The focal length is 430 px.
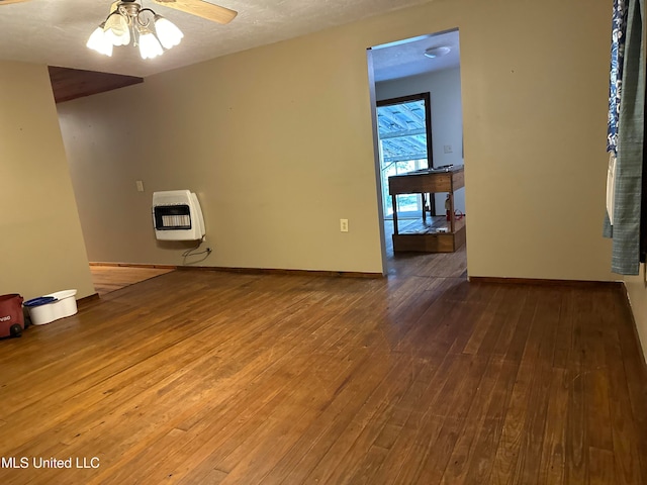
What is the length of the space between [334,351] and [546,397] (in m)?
1.05

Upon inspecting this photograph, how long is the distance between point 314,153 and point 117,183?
264 centimetres

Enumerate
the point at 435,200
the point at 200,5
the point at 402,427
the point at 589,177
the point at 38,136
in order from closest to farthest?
1. the point at 402,427
2. the point at 200,5
3. the point at 589,177
4. the point at 38,136
5. the point at 435,200

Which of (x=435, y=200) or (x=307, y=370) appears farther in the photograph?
(x=435, y=200)

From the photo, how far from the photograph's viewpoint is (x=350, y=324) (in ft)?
8.89

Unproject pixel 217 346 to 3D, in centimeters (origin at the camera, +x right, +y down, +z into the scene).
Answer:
(-63, 62, 257)

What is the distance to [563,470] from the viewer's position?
135cm

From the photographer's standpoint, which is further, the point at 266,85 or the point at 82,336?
the point at 266,85

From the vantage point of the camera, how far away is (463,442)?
1525 millimetres

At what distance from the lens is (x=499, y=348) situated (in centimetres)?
220

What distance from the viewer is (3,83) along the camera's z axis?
3.38m

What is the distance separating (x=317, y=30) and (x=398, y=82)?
10.5ft

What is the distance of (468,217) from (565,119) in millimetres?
908

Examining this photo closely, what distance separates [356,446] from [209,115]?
3.54m

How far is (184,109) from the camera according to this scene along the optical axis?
435 centimetres

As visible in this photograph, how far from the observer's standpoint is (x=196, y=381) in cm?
216

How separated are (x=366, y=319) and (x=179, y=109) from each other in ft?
9.91

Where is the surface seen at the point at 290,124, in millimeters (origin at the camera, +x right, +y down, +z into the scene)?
(-293, -1050, 3814)

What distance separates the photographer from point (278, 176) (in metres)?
4.00

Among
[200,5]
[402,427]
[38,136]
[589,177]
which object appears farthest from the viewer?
[38,136]

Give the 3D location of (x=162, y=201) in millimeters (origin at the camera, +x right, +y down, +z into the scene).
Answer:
(-1744, -443, 4629)

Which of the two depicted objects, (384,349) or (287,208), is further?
(287,208)

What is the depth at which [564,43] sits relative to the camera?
2752 mm
